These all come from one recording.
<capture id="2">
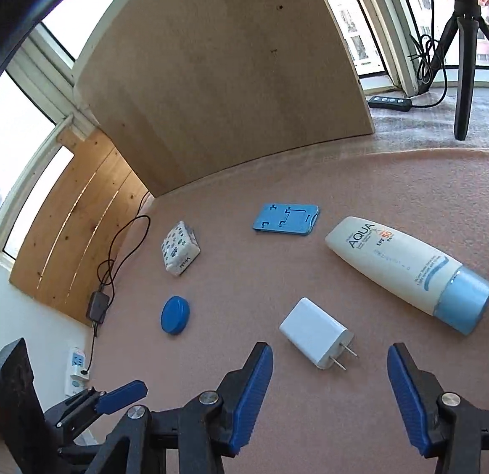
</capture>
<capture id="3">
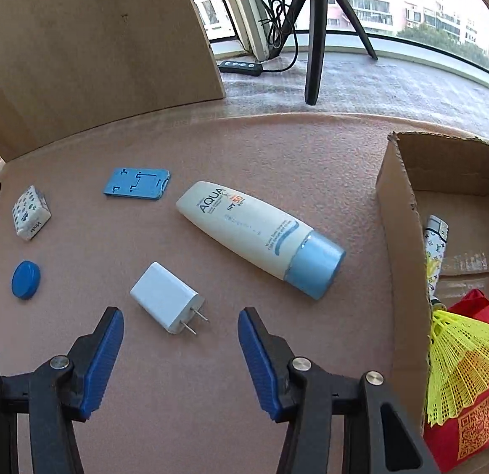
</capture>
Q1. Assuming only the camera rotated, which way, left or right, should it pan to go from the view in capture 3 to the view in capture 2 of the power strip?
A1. left

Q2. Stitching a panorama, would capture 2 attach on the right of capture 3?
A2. no

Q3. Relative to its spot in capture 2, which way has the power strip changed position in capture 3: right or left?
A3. left

